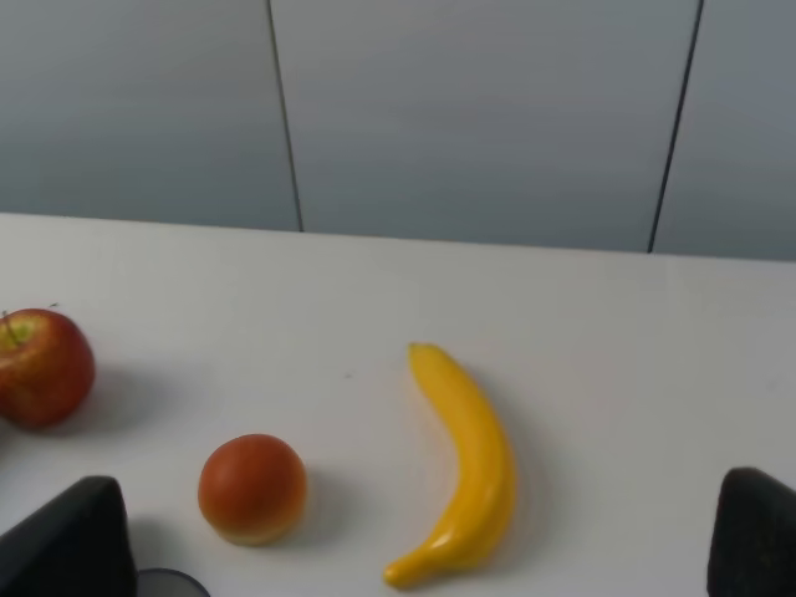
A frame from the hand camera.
To grasp the banana seen at x=467, y=467, the jaws have to slide right.
For the fingertips to be even with the banana seen at x=467, y=467, the arm must advance 12.0 inches.
